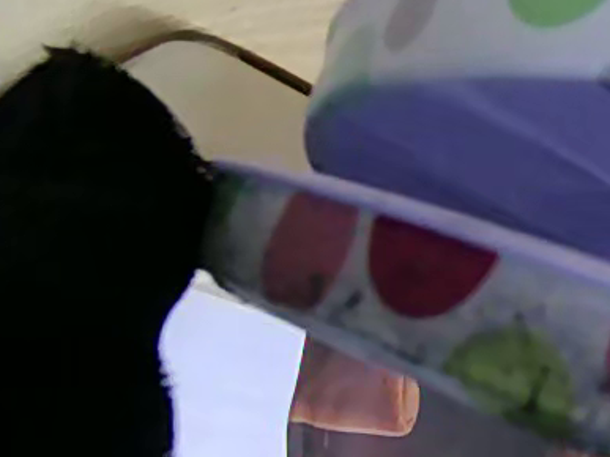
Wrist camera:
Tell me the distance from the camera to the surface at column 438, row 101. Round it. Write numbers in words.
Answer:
three inches
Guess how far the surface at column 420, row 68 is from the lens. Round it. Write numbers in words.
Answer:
three inches
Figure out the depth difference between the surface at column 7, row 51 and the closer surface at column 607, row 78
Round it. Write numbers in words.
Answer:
twelve inches
